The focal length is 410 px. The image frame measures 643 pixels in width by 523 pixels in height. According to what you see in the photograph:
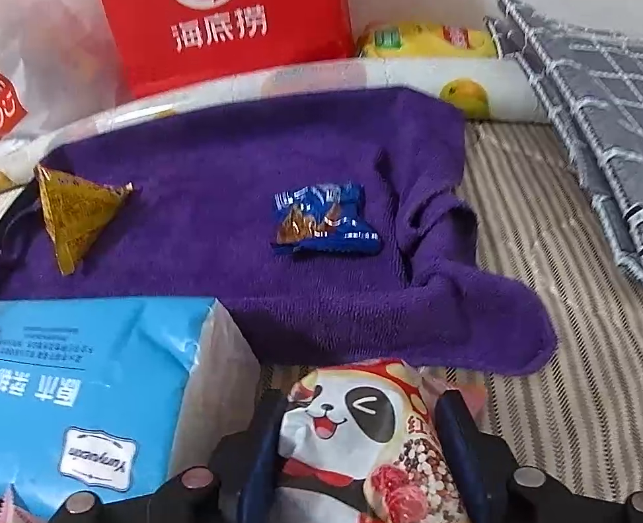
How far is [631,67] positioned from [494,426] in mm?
356

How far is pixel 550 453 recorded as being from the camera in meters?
0.126

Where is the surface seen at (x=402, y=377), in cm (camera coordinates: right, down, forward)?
(2.2, 3.3, 11.0)

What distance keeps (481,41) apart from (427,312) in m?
0.343

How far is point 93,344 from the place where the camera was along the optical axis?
0.120 m

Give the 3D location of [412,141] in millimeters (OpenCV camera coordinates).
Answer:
(52, -71, 229)

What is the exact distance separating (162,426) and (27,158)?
0.406m

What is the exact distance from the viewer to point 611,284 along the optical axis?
0.177 meters

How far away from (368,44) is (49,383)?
361 millimetres

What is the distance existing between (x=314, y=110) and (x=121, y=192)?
0.156 metres

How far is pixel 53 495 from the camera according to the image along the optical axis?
8.6cm

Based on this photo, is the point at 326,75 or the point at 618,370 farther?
the point at 326,75

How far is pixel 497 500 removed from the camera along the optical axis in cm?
6.4

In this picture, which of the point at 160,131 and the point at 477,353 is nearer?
the point at 477,353

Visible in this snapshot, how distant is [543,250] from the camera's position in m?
0.201

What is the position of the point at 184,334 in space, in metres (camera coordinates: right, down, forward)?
(-0.043, 0.022, 0.121)

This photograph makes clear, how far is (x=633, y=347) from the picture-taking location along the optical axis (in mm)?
149

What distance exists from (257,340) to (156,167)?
0.715 ft

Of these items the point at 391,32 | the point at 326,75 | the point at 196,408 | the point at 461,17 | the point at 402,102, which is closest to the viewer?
the point at 196,408

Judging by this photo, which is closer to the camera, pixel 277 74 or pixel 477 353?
pixel 477 353

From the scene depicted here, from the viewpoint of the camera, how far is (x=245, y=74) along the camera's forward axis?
0.317 meters

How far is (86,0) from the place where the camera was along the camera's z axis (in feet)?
1.182

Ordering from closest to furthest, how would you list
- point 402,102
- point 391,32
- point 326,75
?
1. point 402,102
2. point 326,75
3. point 391,32
